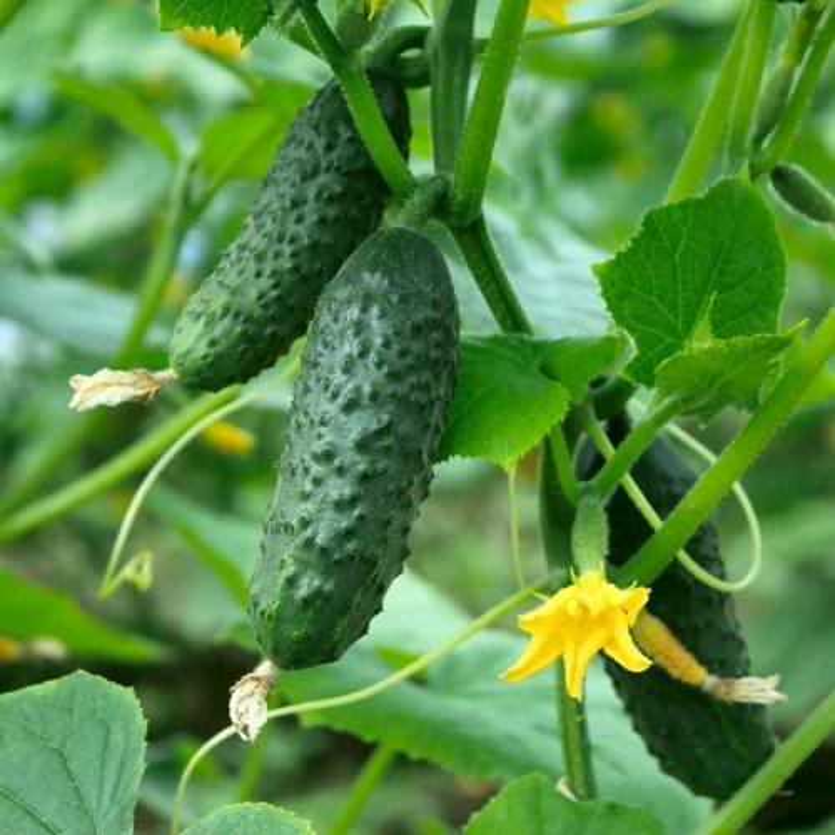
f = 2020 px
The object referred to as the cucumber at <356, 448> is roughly 102 mm long.
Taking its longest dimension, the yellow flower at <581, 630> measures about 38 mm.
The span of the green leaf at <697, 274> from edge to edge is 44 mm.
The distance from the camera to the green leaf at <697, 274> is 475 mm.
